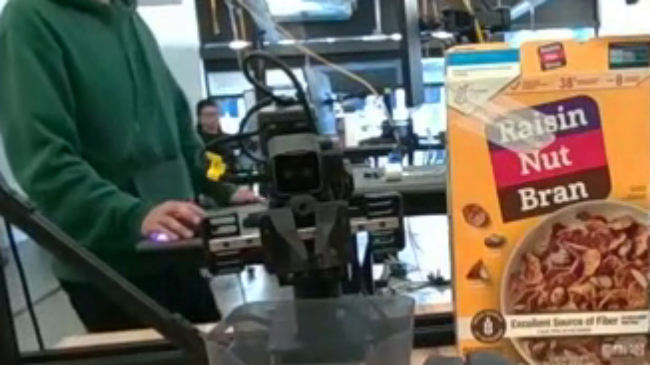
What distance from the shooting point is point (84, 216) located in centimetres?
99.8

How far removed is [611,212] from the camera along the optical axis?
0.613 m

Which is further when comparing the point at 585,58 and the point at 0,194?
the point at 0,194

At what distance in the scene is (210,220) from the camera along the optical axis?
23.31 inches

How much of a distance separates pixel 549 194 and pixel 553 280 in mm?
88

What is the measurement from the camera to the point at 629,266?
61.3 cm

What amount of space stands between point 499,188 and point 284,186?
8.30 inches

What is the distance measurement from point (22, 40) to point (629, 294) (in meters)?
0.929

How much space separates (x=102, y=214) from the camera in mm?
1006

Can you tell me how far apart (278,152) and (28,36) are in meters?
0.634

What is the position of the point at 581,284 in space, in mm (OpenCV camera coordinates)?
(260, 102, 624)

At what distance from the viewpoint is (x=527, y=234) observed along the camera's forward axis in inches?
24.84

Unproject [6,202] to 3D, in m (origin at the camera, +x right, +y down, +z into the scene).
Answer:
(-0.334, 0.024, 0.735)

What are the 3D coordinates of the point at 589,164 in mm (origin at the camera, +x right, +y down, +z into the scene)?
(260, -18, 613)

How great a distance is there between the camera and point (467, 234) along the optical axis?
0.641 m

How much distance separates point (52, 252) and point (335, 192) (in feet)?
1.097

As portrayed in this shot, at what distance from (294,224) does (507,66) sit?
253 millimetres

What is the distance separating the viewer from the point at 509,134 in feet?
2.047

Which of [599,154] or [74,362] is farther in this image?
[74,362]

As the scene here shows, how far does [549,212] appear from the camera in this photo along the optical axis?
625 millimetres

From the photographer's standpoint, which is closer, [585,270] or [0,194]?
[585,270]
